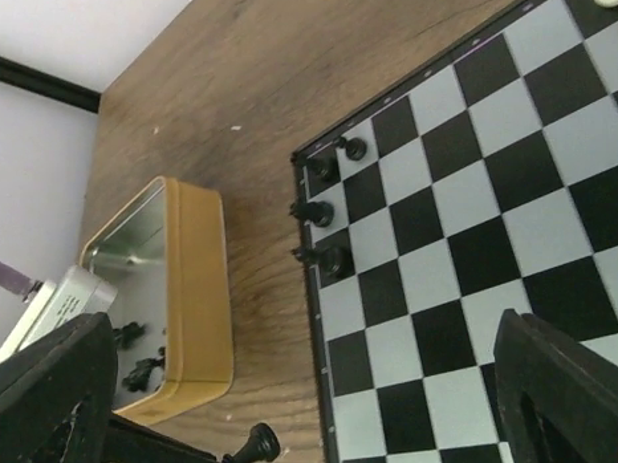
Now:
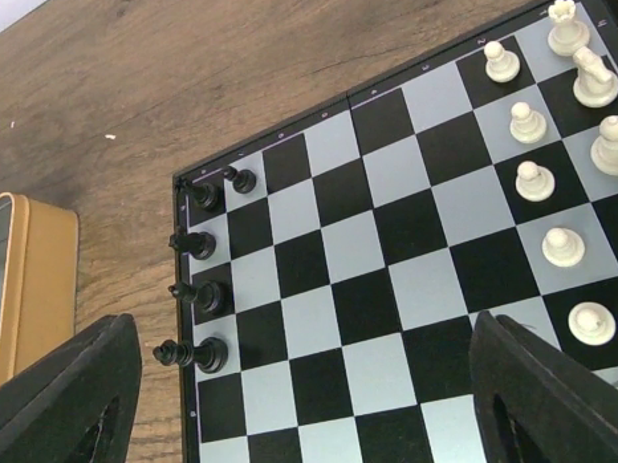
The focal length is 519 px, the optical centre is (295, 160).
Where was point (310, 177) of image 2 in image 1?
[418, 136]
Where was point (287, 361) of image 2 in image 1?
[408, 316]
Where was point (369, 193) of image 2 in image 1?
[477, 143]
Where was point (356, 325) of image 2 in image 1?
[474, 276]
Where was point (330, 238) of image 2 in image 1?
[442, 192]
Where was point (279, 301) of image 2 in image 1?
[396, 259]
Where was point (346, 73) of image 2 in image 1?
[448, 30]
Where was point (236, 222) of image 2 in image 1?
[352, 188]
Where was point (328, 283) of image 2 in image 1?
[443, 237]
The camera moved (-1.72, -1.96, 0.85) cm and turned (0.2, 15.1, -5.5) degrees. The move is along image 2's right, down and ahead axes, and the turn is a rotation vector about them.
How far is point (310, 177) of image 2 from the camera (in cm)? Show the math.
In image 1: (418, 136)
Lens distortion: small
Without the rotation = (418, 136) rotated by (-0.2, -15.1, 5.5) degrees = (281, 144)
Shift in y = 144 - 177 = -33 px
Pixels from centre = 144 - 160 = -16 px
Depth = (focal length × move down - pixels from centre × move ahead) / shift = (519 × (-1.96) - (-16) × 0.85) / (-33) = (-1017.24 - (-13.6)) / (-33) = -1003.64 / (-33) = 30.4 cm
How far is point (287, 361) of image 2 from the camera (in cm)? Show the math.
In image 1: (408, 316)
Lens distortion: small
Without the rotation = (408, 316) rotated by (-0.2, -15.1, 5.5) degrees = (254, 319)
Shift in y = 319 - 361 = -42 px
Pixels from centre = 319 - 160 = 159 px
Depth = (focal length × move down - pixels from centre × move ahead) / shift = (519 × (-1.96) - 159 × 0.85) / (-42) = (-1017.24 - 135.15) / (-42) = -1152.39 / (-42) = 27.4 cm
